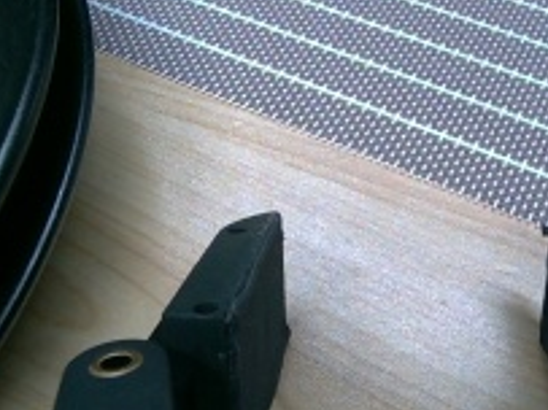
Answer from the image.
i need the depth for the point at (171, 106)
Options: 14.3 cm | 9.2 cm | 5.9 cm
14.3 cm
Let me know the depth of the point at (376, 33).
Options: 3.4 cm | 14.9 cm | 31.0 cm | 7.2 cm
14.9 cm
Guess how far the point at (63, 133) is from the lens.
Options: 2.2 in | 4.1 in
4.1 in
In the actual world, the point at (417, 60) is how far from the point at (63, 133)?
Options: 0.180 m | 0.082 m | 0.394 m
0.082 m
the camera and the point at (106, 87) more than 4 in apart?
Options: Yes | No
Yes
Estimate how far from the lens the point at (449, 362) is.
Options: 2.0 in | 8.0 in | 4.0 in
4.0 in
